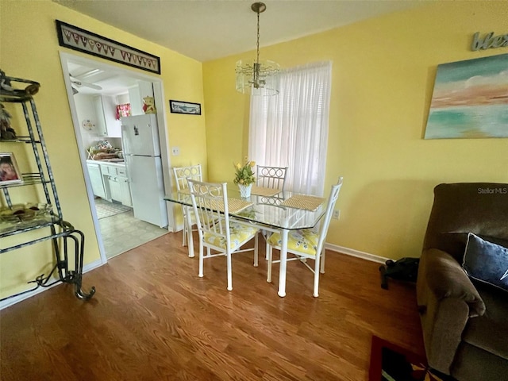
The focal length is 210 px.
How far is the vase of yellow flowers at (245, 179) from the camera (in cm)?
213.5
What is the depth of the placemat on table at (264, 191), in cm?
243.3
